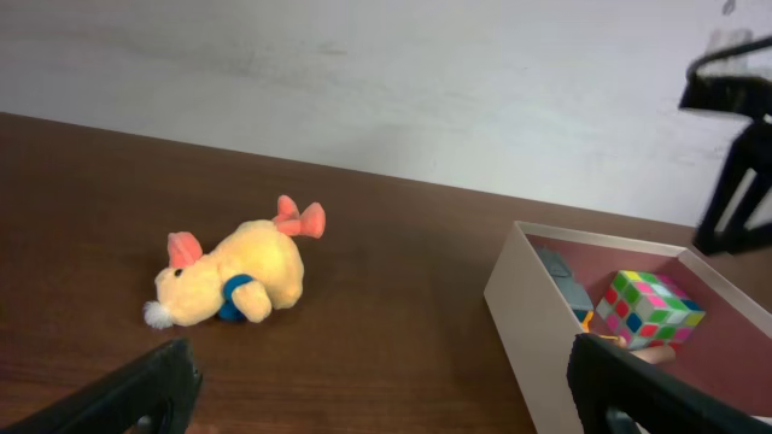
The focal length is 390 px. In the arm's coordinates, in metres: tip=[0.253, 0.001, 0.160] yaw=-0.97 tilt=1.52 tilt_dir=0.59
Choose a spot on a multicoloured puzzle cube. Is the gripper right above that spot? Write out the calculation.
Multicoloured puzzle cube: at (649, 312)
Where the gripper would land: below the picture
Gap right in the picture ≈ 0.275 m
Gap up in the picture ≈ 0.203 m
Picture right, in the arm's axes = (cos(yaw), sin(yaw)) = (cos(-0.97), sin(-0.97)) = (0.565, -0.825)
Picture up, in the arm's axes = (-sin(yaw), cos(yaw)) = (0.825, 0.565)
Move = gap right * picture right + gap up * picture up = 0.275 * (0.565, -0.825) + 0.203 * (0.825, 0.565) = (0.323, -0.112) m
Target = tip + move = (0.253, 0.001) + (0.323, -0.112) = (0.576, -0.111) m
Length of the move = sqrt(0.323^2 + (-0.112)^2) = 0.342 m
Lined up (within 0.02 m)? 0.342 >= 0.02, so no
